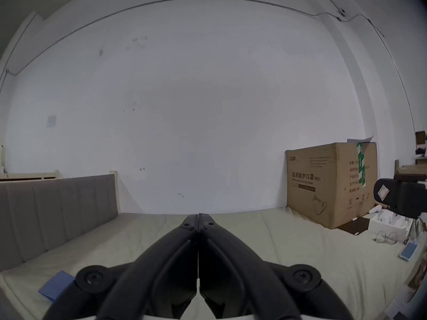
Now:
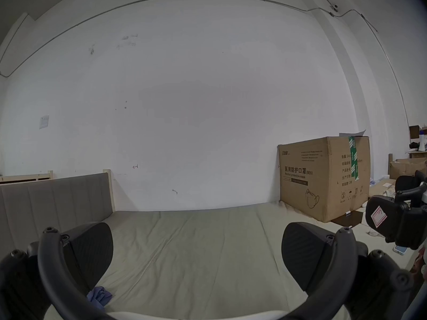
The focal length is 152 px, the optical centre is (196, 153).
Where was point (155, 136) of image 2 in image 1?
[163, 139]
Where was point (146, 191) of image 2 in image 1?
[152, 194]
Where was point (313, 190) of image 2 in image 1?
[320, 196]
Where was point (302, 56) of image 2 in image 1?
[310, 61]
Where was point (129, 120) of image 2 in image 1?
[137, 122]
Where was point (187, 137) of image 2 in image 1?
[195, 141]
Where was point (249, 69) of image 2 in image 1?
[257, 73]
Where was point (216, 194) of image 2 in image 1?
[223, 199]
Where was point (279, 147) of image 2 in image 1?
[287, 152]
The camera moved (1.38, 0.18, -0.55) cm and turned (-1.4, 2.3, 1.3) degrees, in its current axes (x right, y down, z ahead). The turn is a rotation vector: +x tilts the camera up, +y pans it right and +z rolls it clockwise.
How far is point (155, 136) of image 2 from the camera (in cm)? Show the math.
Same point in image 1: (163, 139)
Lens distortion: small
With the camera's turn undone = (163, 139) rotated by (1.4, -2.3, -1.3) degrees = (156, 136)
Shift in x = 156 - 155 = 1 px, too small to triangulate
Estimated depth ~ 124.3 cm
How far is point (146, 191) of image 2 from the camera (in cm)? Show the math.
Same point in image 1: (152, 194)
Lens distortion: small
With the camera's turn undone = (152, 194) rotated by (1.4, -2.3, -1.3) degrees = (147, 192)
Shift in x = 147 - 146 = 1 px, too small to triangulate
Estimated depth ~ 122.3 cm
